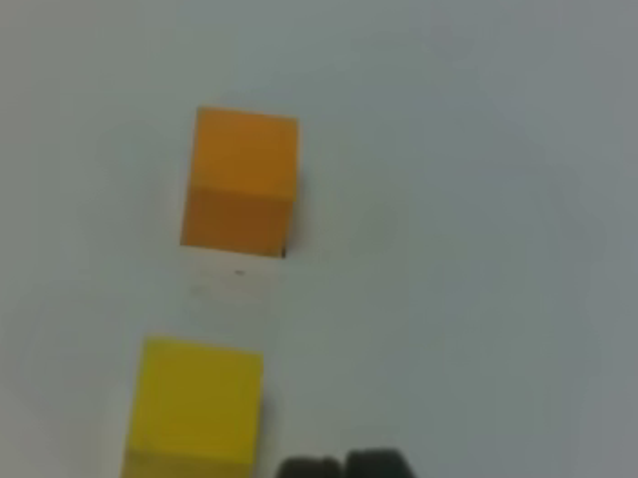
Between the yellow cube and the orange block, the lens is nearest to the yellow cube.
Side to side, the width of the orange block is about 41 mm.
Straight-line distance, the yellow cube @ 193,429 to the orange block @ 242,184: 102 mm.
